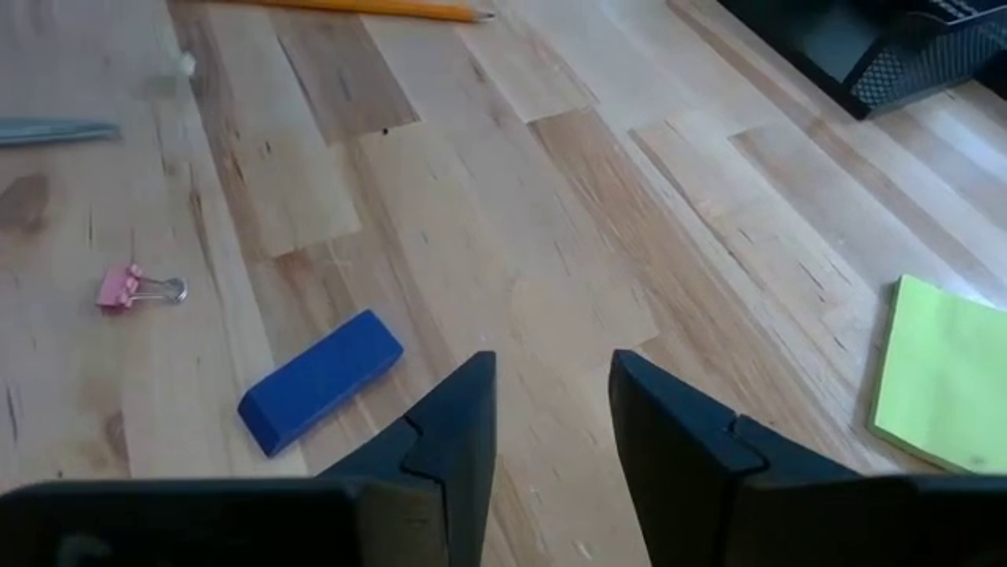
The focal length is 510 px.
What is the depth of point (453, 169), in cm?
22.0
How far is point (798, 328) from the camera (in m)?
0.195
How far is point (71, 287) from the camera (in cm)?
17.2
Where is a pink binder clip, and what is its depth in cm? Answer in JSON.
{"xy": [120, 292], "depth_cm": 16.9}
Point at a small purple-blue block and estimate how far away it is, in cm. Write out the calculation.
Position in the image: (288, 402)
Endpoints: (301, 357), (338, 406)
Apparent span = √((338 − 301)² + (406 − 357)²) = 61 px
True span ≈ 2.0 cm
Distance from the camera = focal length × true span ÷ apparent span = 510 × 2.0 ÷ 61 = 16.7 cm
